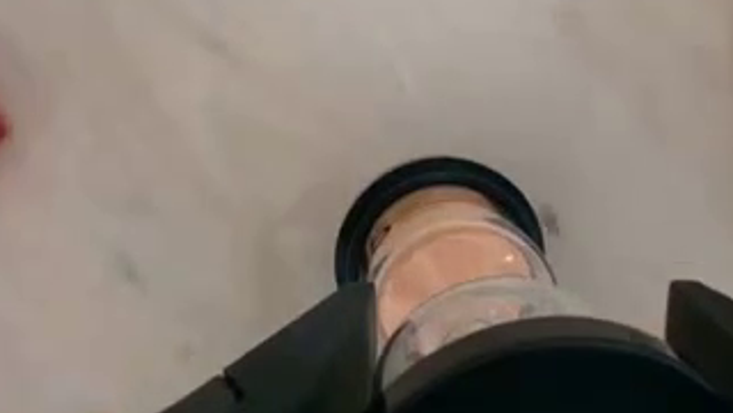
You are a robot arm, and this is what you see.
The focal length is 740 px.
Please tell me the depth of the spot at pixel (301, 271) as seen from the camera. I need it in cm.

20.0 centimeters or so.

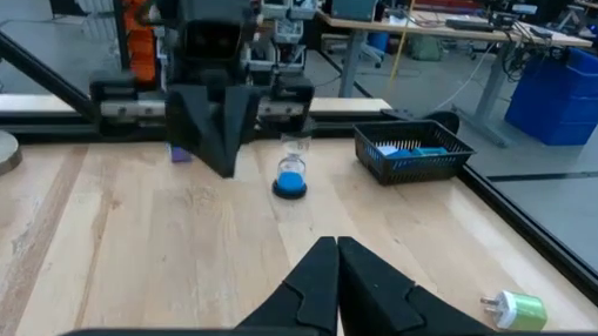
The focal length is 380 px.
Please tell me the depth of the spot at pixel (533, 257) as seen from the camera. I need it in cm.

44.1 centimeters or so.

